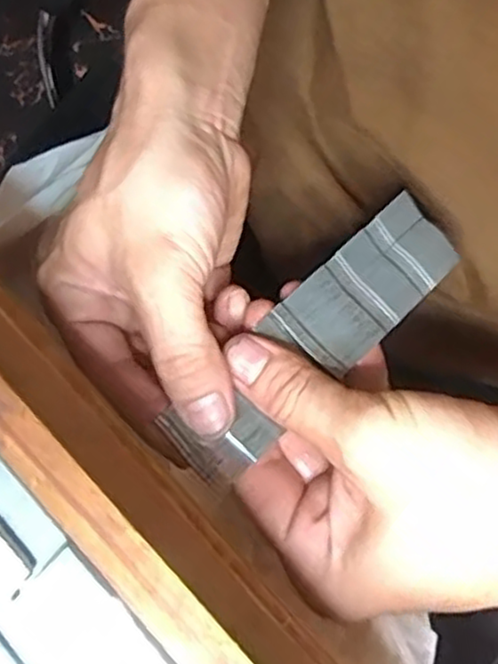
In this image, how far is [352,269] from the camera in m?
0.286

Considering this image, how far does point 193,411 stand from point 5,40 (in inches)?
42.14

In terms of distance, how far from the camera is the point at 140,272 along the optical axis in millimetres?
238

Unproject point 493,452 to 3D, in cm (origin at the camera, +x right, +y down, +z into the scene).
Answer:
(7.2, 3.4, 22.3)

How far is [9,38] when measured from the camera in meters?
1.111

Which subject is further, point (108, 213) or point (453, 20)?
point (453, 20)

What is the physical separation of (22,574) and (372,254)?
0.176 m

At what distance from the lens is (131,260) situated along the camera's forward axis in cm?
23.9

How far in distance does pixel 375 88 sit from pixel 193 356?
16.6 centimetres

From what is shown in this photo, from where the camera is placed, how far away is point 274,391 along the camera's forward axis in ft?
0.836

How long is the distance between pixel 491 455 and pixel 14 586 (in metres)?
0.139

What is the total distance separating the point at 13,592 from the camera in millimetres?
183

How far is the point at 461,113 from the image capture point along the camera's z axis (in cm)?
31.1

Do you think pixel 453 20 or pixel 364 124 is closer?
pixel 453 20

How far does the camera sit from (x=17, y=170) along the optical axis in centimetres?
44.0

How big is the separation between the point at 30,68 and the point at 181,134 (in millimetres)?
987

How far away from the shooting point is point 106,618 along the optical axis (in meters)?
0.185

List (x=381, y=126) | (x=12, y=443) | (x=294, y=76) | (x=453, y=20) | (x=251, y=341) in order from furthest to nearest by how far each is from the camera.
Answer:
(x=294, y=76) > (x=381, y=126) > (x=453, y=20) > (x=251, y=341) > (x=12, y=443)

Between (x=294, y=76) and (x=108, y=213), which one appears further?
(x=294, y=76)

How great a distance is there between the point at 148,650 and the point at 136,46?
0.660ft

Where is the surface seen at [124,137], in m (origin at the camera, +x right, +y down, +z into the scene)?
(-0.045, -0.071, 0.248)

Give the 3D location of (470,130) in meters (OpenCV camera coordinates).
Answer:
(0.098, -0.090, 0.312)

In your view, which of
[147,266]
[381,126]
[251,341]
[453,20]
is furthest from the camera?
[381,126]
